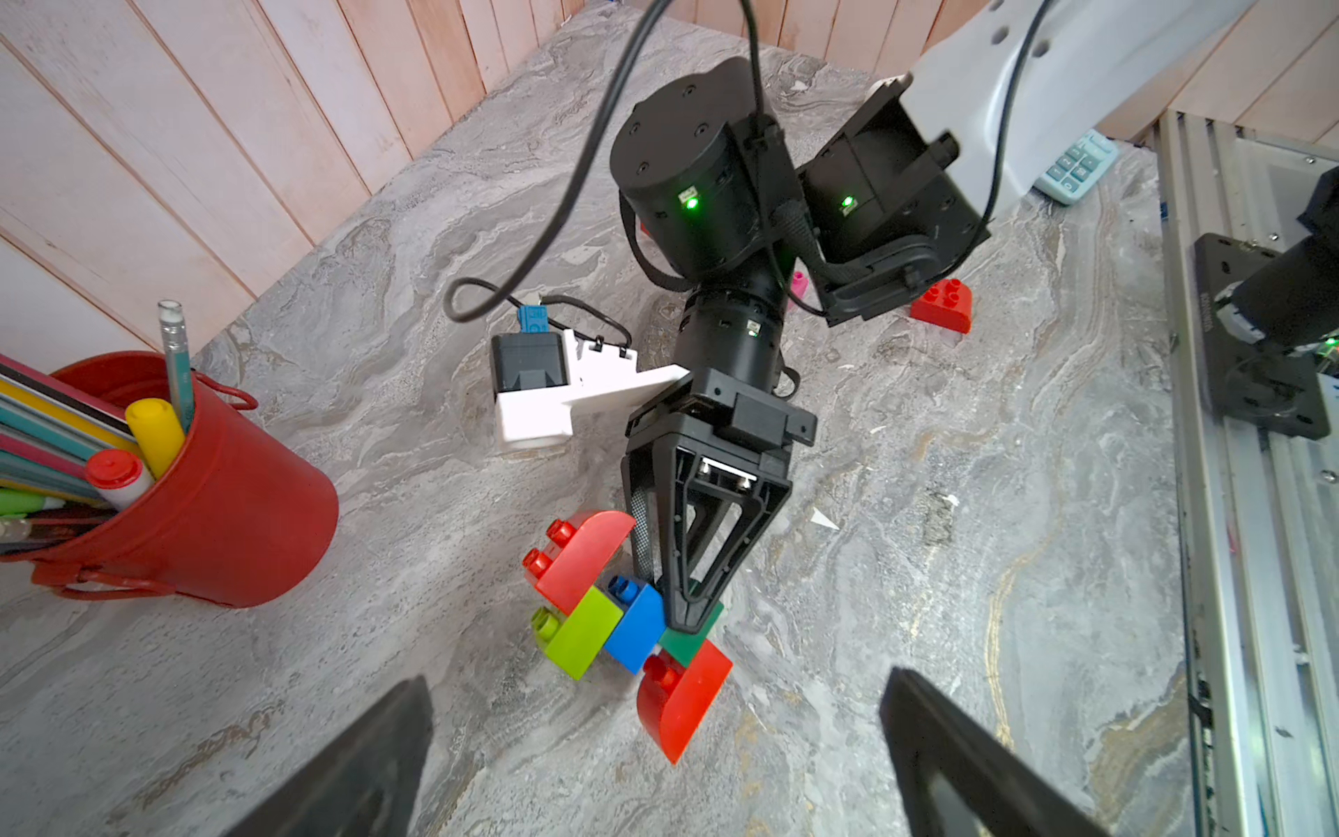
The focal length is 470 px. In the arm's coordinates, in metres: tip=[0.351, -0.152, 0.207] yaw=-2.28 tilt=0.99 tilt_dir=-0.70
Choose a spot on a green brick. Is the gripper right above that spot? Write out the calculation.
Green brick: at (687, 644)
Going straight down, the gripper lands at: (661, 706)
Gap right in the picture ≈ 0.012 m
Gap up in the picture ≈ 0.024 m
Picture right, in the arm's axes = (cos(yaw), sin(yaw)) = (cos(-2.28), sin(-2.28)) = (-0.651, -0.759)
Picture up, in the arm's axes = (-sin(yaw), cos(yaw)) = (0.759, -0.651)
Move = gap right * picture right + gap up * picture up = 0.012 * (-0.651, -0.759) + 0.024 * (0.759, -0.651) = (0.010, -0.025) m
Target = tip + move = (0.351, -0.152) + (0.010, -0.025) = (0.361, -0.177) m
Length of the move = sqrt(0.010^2 + (-0.025)^2) = 0.027 m
Lined up (within 0.02 m)? 0.027 >= 0.02, so no
